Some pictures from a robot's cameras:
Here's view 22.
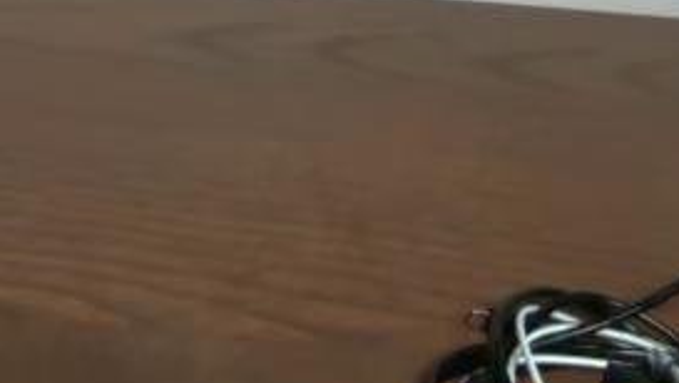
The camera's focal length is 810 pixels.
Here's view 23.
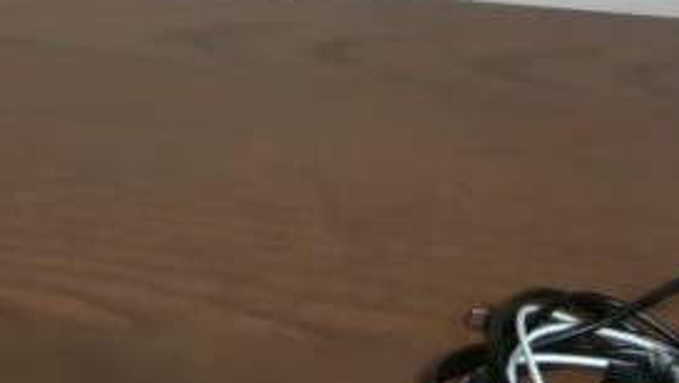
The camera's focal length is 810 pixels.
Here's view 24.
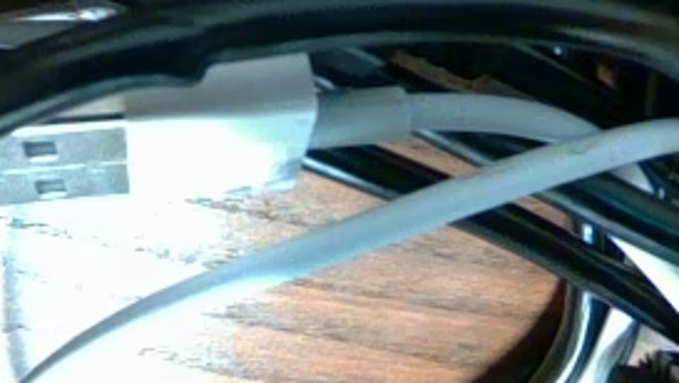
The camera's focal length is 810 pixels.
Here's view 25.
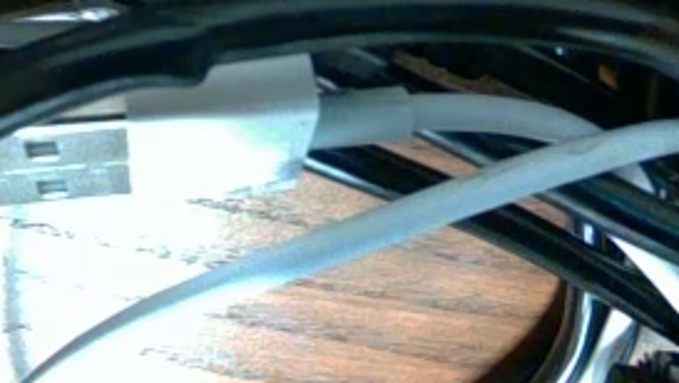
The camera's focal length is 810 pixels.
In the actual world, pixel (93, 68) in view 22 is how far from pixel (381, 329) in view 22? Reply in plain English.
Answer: Approximately 9.3 in.
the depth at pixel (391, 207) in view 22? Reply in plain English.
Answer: That's 15.5 in.
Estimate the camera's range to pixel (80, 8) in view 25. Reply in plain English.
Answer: 2.9 in.
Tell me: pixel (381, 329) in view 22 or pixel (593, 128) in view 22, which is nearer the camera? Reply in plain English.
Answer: Pixel (381, 329) in view 22 sits closer.
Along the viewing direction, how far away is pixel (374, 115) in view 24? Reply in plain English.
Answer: It's 2.8 in away.
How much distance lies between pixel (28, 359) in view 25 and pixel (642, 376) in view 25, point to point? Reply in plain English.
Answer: Looks like 2.9 in.
